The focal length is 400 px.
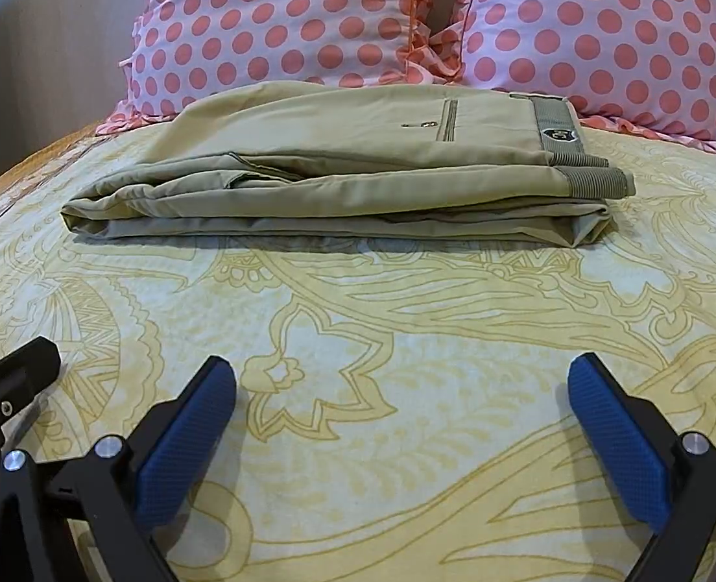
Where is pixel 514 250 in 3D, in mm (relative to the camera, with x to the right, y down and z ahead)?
(67, -17, 163)

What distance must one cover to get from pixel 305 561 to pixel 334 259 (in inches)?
4.69

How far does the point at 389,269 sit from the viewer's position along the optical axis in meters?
0.16

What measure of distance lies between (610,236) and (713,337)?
7.6cm

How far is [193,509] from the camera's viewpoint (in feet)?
0.28

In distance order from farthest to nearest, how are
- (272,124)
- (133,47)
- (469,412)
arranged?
(133,47), (272,124), (469,412)

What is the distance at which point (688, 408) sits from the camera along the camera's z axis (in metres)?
0.09

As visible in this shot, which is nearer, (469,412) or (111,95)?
(469,412)

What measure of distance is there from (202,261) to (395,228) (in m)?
0.09

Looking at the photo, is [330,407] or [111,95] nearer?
[330,407]

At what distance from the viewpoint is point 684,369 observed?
9.6cm

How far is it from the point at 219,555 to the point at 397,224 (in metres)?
0.14

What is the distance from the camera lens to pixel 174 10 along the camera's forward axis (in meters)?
0.39

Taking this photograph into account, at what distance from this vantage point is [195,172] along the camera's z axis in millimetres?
177

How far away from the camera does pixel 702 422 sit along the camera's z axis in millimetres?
80

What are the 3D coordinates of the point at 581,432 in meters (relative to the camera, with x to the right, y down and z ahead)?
(0.059, 0.040, 0.092)

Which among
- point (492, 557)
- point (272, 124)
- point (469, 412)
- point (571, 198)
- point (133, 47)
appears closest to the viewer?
point (492, 557)

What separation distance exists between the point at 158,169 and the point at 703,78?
1.675ft

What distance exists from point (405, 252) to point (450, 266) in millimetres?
21

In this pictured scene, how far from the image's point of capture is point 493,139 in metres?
0.23

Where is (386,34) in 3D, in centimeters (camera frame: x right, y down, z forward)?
(2.5, -28.2, 37.7)

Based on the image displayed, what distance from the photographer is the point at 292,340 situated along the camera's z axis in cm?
13.2

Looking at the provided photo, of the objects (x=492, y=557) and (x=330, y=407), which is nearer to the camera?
(x=492, y=557)
